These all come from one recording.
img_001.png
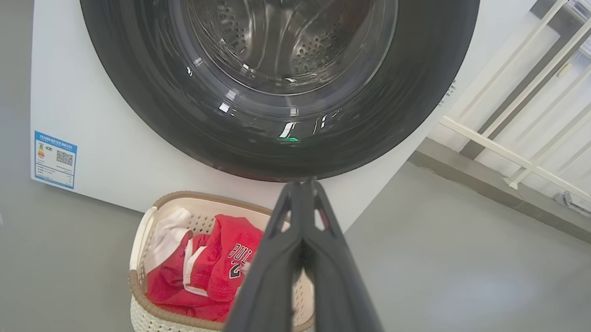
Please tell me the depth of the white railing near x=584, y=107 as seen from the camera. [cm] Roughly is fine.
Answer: About 162 cm.
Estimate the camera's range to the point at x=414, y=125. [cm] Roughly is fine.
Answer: About 46 cm.
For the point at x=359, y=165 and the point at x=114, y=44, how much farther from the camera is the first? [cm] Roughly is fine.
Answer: About 10 cm.
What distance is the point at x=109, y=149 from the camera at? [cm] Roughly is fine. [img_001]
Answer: About 54 cm.
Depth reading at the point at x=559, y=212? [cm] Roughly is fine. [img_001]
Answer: About 188 cm.
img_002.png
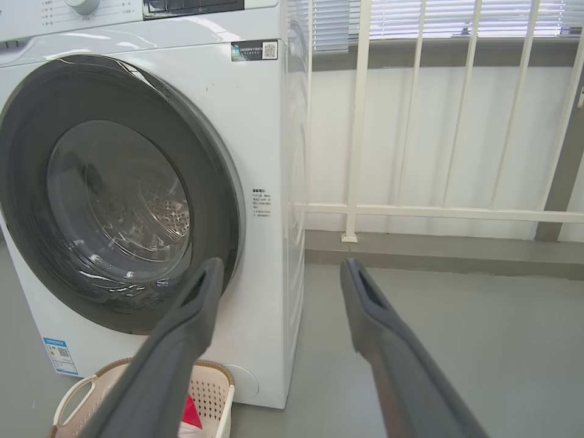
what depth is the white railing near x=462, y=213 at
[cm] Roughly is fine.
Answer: About 139 cm.
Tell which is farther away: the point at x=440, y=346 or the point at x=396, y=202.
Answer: The point at x=396, y=202.
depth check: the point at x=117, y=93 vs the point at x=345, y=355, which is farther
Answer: The point at x=345, y=355.
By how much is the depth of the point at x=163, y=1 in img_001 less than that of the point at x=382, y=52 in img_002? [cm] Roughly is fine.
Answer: 92 cm.
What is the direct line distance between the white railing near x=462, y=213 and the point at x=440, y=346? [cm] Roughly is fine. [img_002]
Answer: About 73 cm.
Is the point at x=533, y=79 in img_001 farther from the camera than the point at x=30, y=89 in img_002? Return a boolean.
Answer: True
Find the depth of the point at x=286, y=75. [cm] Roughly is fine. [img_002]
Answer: About 47 cm.
